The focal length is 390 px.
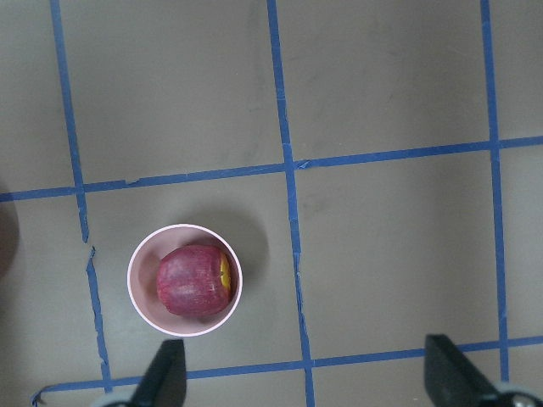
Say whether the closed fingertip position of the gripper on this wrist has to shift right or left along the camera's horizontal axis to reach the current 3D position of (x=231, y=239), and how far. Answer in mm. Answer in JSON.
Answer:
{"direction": "left", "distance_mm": 60}

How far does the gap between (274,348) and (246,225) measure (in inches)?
5.98

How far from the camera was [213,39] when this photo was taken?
17.18 inches

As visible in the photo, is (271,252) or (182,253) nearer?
(182,253)

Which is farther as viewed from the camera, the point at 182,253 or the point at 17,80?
the point at 17,80

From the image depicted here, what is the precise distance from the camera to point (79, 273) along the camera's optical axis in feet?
1.52

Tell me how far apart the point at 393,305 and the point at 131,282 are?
29.6 centimetres

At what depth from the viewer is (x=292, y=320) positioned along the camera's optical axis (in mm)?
467

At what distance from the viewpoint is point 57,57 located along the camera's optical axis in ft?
1.44

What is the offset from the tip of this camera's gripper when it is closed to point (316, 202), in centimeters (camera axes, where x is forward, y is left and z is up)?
(29.3, -3.8, 6.1)

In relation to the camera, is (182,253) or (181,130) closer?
(182,253)

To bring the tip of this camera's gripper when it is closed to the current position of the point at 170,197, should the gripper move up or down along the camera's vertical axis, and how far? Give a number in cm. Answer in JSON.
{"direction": "up", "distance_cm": 6.6}

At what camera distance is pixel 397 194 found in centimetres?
45.2

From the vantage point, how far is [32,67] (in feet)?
1.44

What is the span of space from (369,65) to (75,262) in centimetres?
40.7

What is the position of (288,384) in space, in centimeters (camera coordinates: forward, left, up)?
(47.5, -2.0, -21.7)

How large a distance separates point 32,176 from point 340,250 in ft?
1.20

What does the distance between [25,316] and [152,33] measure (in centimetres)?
36.3

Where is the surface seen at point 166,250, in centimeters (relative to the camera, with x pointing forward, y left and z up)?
(45.1, 12.1, -5.2)

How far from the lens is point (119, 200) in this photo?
1.491 feet

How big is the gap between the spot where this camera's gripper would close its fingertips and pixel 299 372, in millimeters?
345

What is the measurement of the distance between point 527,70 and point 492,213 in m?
0.16

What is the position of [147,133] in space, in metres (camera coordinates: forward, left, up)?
(0.447, 0.142, 0.081)

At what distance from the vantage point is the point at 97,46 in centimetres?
43.8

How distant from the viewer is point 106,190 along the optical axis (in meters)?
0.45
